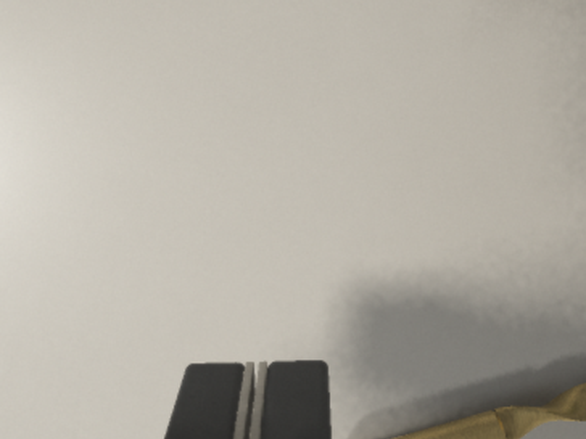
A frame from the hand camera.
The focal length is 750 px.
camera range to the point at [68, 155]	17 centimetres.
the point at [448, 266] distance to camera	18 centimetres.
the point at [371, 293] camera distance	18 centimetres.
